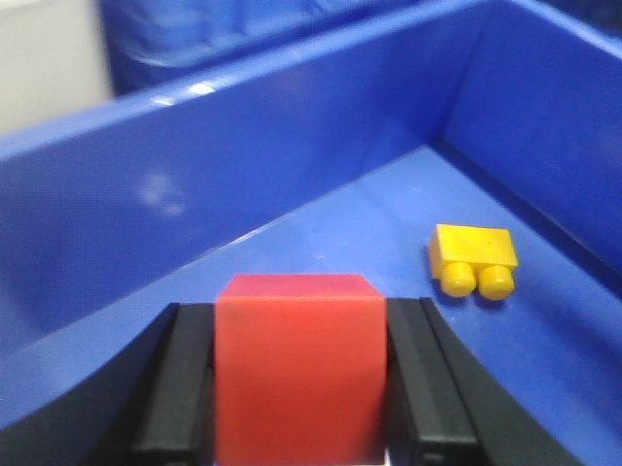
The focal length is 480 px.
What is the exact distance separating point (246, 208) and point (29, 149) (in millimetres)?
177

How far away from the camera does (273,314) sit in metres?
0.090

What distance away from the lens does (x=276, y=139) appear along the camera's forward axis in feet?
1.219

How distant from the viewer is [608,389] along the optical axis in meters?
0.362

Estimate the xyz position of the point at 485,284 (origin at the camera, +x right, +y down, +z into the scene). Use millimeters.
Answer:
(149, 59, 388)

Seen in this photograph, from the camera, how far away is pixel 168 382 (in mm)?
82

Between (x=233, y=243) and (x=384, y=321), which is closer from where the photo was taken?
(x=384, y=321)

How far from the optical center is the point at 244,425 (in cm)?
9.2

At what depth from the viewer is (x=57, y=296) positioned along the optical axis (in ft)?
1.102

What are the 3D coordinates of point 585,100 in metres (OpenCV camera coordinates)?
(0.232, -0.091, 0.394)

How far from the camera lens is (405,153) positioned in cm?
51.3

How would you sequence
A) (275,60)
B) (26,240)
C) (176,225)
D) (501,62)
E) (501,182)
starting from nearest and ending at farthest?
(26,240)
(275,60)
(176,225)
(501,62)
(501,182)

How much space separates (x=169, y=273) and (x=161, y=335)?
0.312 metres

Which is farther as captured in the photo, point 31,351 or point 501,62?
point 501,62

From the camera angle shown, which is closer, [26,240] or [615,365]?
[26,240]

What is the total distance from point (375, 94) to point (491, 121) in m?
0.137

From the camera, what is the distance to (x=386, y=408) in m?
0.094

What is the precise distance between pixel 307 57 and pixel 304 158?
0.094m

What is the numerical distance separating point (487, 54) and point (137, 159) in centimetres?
33.3

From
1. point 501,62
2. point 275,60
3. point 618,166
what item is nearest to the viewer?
point 275,60

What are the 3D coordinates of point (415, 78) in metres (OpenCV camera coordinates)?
(0.104, -0.121, 0.435)

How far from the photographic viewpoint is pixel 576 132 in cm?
41.0

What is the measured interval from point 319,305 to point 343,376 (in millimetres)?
15
